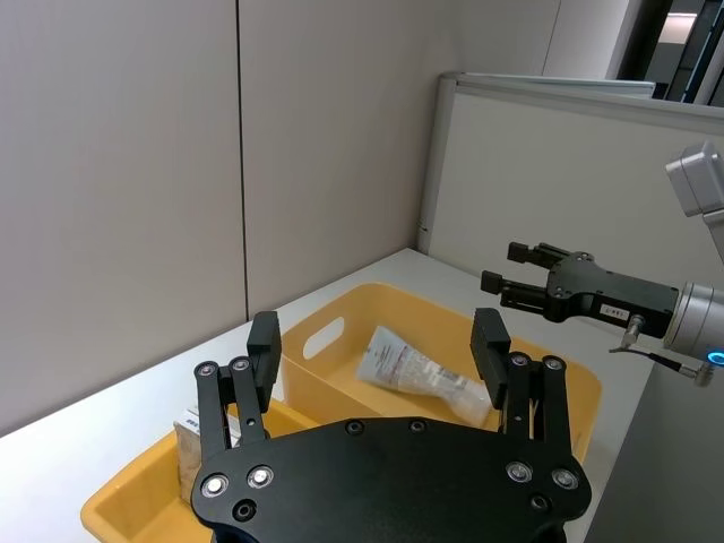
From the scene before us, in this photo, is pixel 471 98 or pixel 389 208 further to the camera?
pixel 389 208

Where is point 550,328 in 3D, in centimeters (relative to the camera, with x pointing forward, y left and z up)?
(72.0, -30.5, -8.4)

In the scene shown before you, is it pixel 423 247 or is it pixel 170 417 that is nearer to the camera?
pixel 170 417

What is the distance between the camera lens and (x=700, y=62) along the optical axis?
1.676 meters

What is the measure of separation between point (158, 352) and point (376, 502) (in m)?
0.551

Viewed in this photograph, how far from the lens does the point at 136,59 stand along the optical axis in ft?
1.368

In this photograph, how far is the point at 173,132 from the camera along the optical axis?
47.3 centimetres

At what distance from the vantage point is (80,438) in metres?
0.468

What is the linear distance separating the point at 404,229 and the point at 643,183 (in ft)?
1.415

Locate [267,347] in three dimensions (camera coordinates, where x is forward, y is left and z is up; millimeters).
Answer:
(157, 33, -25)

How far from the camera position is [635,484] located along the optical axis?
2.556ft

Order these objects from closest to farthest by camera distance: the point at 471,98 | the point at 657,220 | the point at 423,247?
1. the point at 657,220
2. the point at 471,98
3. the point at 423,247

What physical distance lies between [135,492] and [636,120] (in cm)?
73.7

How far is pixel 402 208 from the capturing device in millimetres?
885

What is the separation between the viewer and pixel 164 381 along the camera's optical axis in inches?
21.71

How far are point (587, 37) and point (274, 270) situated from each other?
1.045 meters

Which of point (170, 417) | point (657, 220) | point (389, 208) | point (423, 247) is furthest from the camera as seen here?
point (423, 247)

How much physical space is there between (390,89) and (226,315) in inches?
17.05

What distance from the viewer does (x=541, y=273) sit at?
79.0cm

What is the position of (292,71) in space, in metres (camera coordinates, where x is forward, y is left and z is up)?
(0.557, 0.088, 0.257)

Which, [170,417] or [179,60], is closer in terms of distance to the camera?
[179,60]

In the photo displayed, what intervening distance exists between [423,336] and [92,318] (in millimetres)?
388

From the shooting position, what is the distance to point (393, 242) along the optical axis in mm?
912
